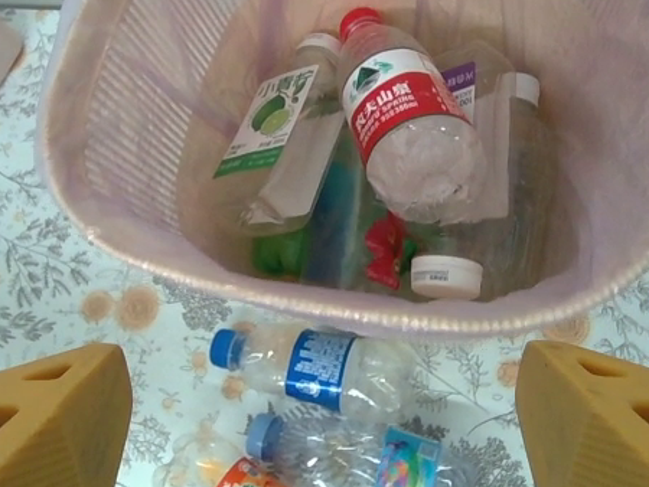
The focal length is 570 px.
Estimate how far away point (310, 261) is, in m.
0.37
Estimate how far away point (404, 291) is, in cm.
35.9
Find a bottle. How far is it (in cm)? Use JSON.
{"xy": [345, 373], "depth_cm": 40.1}
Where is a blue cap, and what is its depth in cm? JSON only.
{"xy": [266, 428], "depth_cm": 41.5}
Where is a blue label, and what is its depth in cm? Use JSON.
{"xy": [320, 353], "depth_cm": 41.2}
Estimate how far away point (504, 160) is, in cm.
34.8
